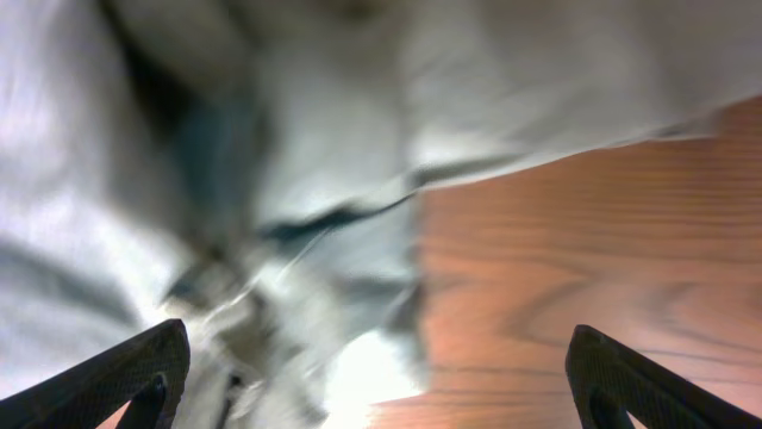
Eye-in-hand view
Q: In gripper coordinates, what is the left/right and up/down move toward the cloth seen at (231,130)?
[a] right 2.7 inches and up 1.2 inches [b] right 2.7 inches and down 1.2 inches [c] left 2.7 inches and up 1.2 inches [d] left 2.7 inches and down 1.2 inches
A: c
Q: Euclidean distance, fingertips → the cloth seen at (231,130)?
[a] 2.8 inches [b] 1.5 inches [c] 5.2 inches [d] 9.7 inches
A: c
